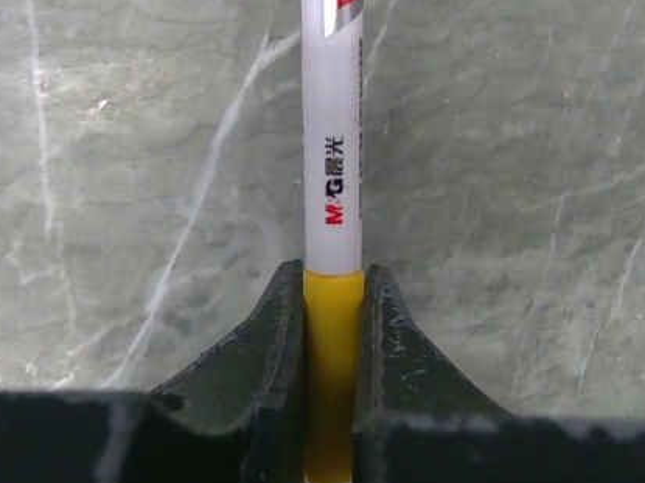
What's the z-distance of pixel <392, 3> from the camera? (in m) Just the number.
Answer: 0.186
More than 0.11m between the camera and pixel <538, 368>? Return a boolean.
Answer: True
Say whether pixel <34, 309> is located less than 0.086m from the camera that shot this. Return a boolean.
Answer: False
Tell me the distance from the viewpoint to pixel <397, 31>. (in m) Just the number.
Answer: 0.187
